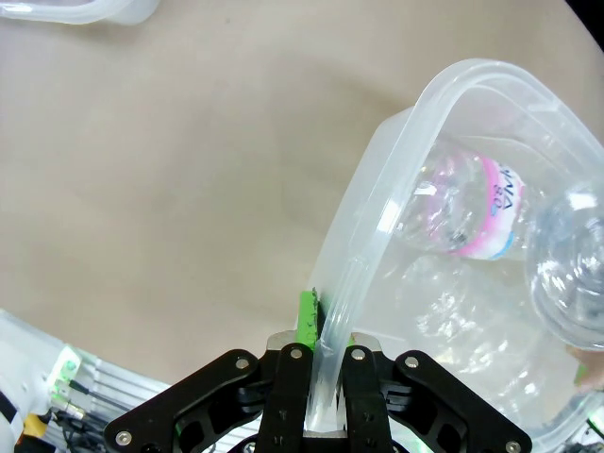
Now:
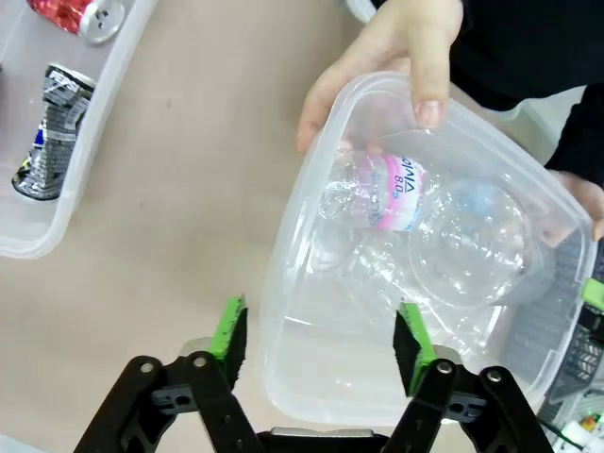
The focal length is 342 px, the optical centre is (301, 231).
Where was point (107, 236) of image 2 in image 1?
[176, 53]
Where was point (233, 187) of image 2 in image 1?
[333, 16]
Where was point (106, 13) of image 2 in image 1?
out of view
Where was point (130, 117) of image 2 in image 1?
out of view
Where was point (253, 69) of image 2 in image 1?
out of view
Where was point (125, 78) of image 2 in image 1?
out of view
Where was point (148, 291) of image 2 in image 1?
[217, 121]
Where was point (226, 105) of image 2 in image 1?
out of view
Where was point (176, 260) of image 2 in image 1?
[257, 86]
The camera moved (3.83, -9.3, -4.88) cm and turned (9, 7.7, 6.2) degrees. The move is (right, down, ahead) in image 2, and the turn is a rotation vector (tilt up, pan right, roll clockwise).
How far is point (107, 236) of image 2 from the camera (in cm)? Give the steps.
Same point in image 1: (176, 53)
Lens distortion: too large to triangulate
Estimated depth ~ 27.9 cm
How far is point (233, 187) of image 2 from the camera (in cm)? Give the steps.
Same point in image 1: (333, 16)
Lens distortion: too large to triangulate
Estimated depth ~ 31.1 cm
